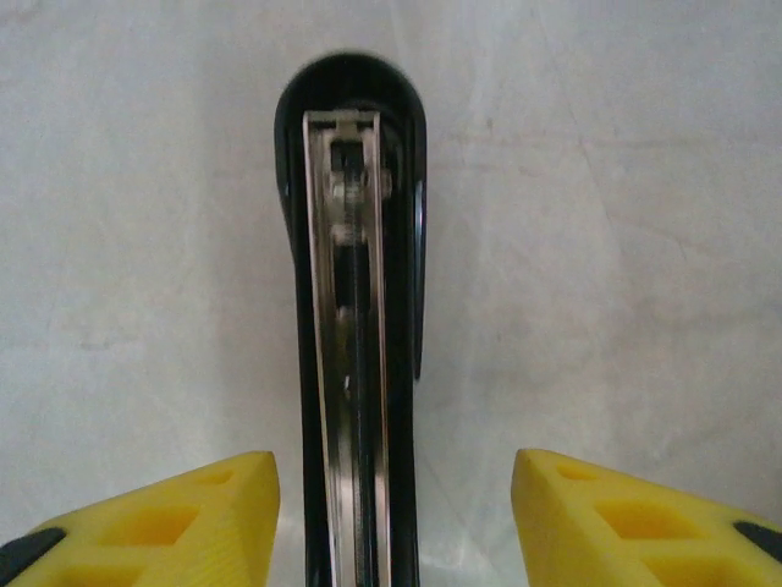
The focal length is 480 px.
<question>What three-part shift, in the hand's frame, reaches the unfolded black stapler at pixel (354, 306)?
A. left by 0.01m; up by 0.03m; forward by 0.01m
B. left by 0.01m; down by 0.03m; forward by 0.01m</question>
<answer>A</answer>
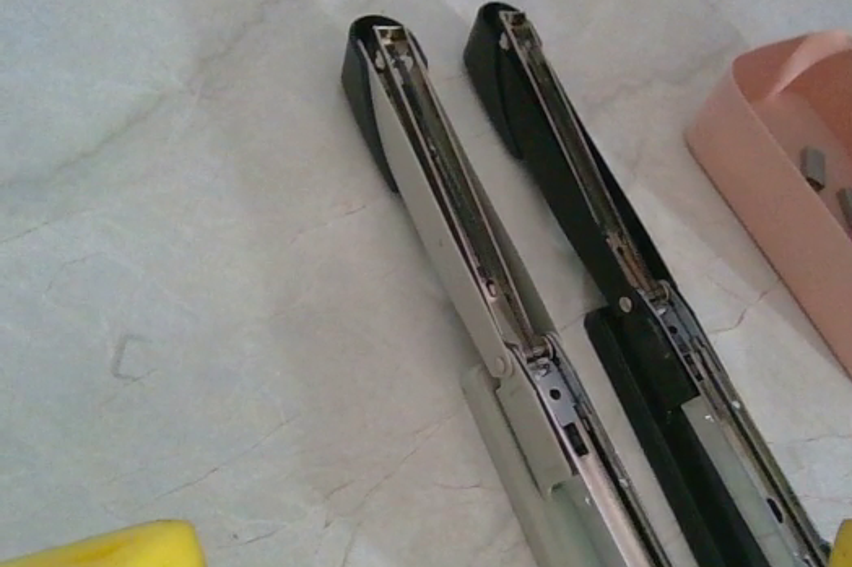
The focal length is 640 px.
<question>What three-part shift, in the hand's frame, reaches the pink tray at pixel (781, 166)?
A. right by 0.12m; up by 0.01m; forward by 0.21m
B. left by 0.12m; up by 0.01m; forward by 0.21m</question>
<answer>A</answer>
